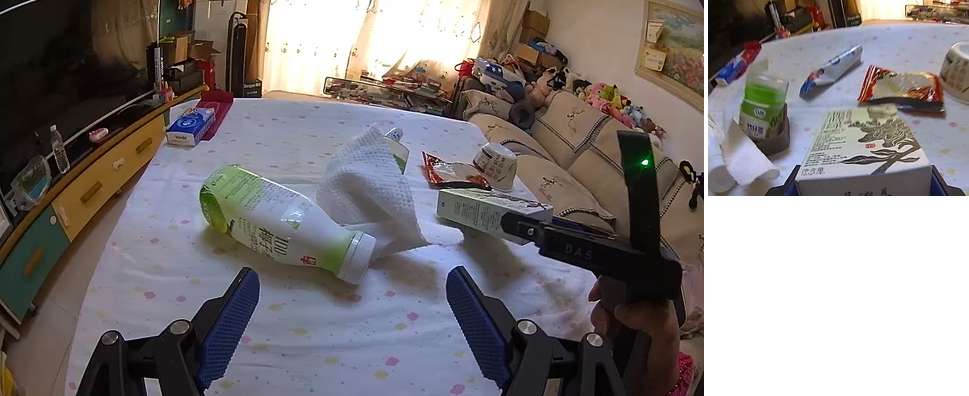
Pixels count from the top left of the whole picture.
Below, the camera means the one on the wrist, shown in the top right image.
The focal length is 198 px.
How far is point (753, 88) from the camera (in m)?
0.186
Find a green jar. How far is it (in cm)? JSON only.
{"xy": [763, 107], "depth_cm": 19.0}
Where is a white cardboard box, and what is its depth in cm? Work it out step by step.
Pixel: (862, 162)
Edge pixels: (799, 169), (924, 153)
Size in the image = sqrt((924 - 799)^2 + (169 - 153)^2) = 126 px
Real size: about 6.9 cm
Depth = focal length * real size / size in the image = 198 * 6.9 / 126 = 10.8 cm
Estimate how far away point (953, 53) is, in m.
0.221
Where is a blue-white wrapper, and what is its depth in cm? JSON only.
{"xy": [831, 70], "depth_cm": 29.2}
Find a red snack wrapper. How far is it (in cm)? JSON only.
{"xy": [901, 89], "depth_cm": 23.7}
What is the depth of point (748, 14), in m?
1.504
